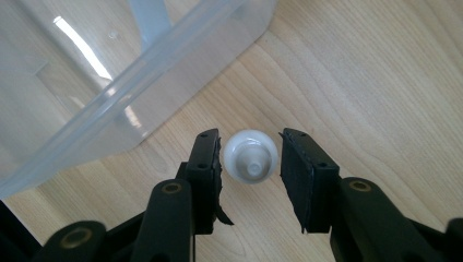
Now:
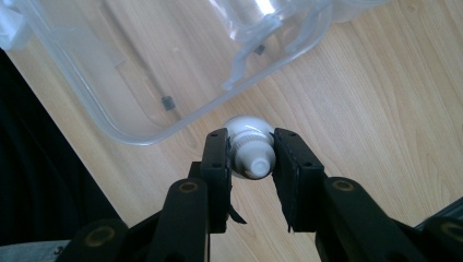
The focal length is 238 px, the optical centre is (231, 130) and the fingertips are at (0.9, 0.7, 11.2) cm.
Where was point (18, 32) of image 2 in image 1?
out of view
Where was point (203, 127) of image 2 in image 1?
[172, 139]
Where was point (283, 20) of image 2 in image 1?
out of view
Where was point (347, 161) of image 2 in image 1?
[405, 155]
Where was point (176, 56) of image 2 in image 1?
[116, 43]
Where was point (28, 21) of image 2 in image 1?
out of view
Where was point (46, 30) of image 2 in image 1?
out of view
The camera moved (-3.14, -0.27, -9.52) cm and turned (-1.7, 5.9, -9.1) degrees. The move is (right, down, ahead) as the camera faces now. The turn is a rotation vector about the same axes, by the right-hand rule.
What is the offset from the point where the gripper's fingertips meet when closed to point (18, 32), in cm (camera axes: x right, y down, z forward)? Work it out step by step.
In image 1: out of view, so can't triangulate
Estimated depth ≈ 18.1 cm
Right of the camera ≈ -16.3 cm
Down from the camera ≈ -7.6 cm
From the fingertips = (right, down, depth) - fingertips = (-16.3, -7.6, 18.1) - (0.9, 0.7, 11.2) = (-17.2, -8.3, 6.9) cm
Between the fingers? no
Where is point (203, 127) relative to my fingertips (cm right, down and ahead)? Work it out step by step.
In image 1: (172, 139)
Lens distortion: small
With the camera's turn undone = (172, 139) rotated by (1.7, -5.9, 9.1) degrees = (145, 120)
Disparity in x = 145 - 203 = -58 px
Pixels from centre = 145 - 231 = -86 px
Depth = (focal length · move right - pixels from centre · move ahead) / disparity = (238 · (-3.14) - (-86) · (-9.52)) / (-58) = (-747.32 - 818.72) / (-58) = -1566.04 / (-58) = 27.0 cm
Right of the camera = (x - centre x) · depth / focal length = (203 - 231) · 27.0 / 238 = -3.2 cm
Down from the camera = (y - centre y) · depth / focal length = (127 - 130) · 27.0 / 238 = -0.3 cm
From the fingertips = (right, down, depth) - fingertips = (-3.2, -0.3, 27.0) - (0.9, 0.7, 11.2) = (-4.1, -1.0, 15.8) cm
Between the fingers? no
